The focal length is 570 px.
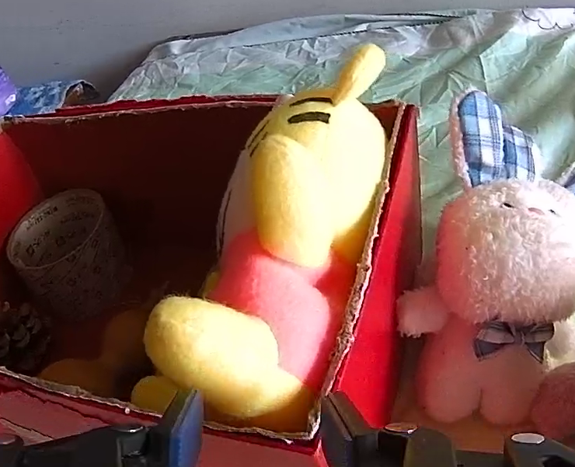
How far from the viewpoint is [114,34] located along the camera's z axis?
794 mm

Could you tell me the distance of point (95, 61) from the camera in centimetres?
83.7

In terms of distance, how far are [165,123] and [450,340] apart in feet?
0.692

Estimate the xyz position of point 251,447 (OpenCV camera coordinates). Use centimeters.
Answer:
(-1.2, 7.0, 18.3)

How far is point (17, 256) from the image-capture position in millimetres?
400

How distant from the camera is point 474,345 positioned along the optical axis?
265 millimetres

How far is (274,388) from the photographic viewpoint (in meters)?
0.188

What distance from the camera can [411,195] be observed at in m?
0.297

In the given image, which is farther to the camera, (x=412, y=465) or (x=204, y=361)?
(x=204, y=361)

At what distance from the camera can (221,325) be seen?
0.614 ft

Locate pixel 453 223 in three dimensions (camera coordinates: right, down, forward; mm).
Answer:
(77, -5, 263)

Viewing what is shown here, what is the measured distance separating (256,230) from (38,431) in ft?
0.506

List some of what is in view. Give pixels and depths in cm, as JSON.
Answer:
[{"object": "pink rabbit plush", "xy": [506, 284], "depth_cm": 23.9}]

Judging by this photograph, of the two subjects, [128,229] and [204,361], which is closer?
[204,361]

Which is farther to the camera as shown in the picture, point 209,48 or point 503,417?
point 209,48

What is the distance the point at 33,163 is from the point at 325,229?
296 mm

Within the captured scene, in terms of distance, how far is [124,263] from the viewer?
0.421m

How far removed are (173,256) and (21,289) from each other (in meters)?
0.126
